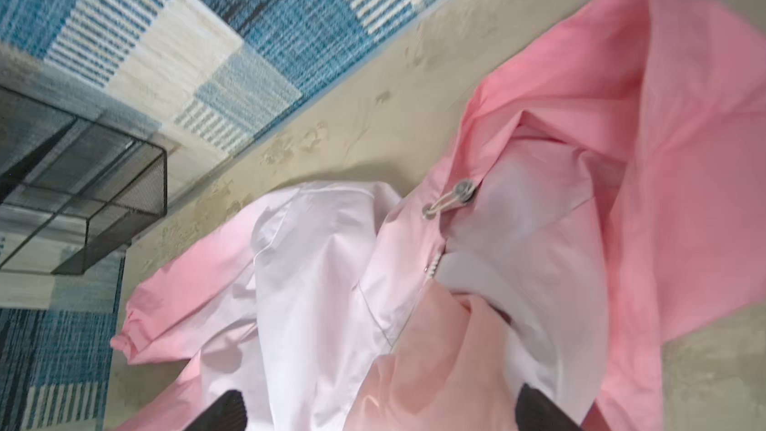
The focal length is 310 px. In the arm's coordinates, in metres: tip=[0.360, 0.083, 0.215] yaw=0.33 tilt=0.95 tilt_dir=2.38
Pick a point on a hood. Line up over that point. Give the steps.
Hood: at (706, 108)
Going straight down, the gripper lands at: (508, 373)
Offset right in the picture ~ 0.145 m
Offset up in the picture ~ 0.149 m
Picture right, in the arm's axes = (cos(yaw), sin(yaw)) = (cos(0.33), sin(0.33)) = (0.946, 0.324)
Picture up, in the arm's axes = (-sin(yaw), cos(yaw)) = (-0.324, 0.946)
Move = offset right * picture right + offset up * picture up = 0.145 * (0.946, 0.324) + 0.149 * (-0.324, 0.946) = (0.089, 0.188) m
Goal = tip + move = (0.360, 0.083) + (0.089, 0.188) = (0.449, 0.271) m
Length of the move = sqrt(0.089**2 + 0.188**2) = 0.208 m
Lined up already (within 0.02 m)? 0.208 >= 0.02, so no
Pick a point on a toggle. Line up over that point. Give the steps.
Toggle: at (450, 198)
Going straight down, the gripper lands at: (508, 373)
Offset right in the picture ~ -0.011 m
Offset up in the picture ~ 0.119 m
Picture right, in the arm's axes = (cos(yaw), sin(yaw)) = (cos(0.33), sin(0.33)) = (0.946, 0.324)
Picture up, in the arm's axes = (-sin(yaw), cos(yaw)) = (-0.324, 0.946)
Move = offset right * picture right + offset up * picture up = -0.011 * (0.946, 0.324) + 0.119 * (-0.324, 0.946) = (-0.049, 0.109) m
Goal = tip + move = (0.360, 0.083) + (-0.049, 0.109) = (0.311, 0.192) m
Length of the move = sqrt((-0.049)**2 + 0.109**2) = 0.120 m
Lined up already (within 0.02 m)? 0.120 >= 0.02, so no
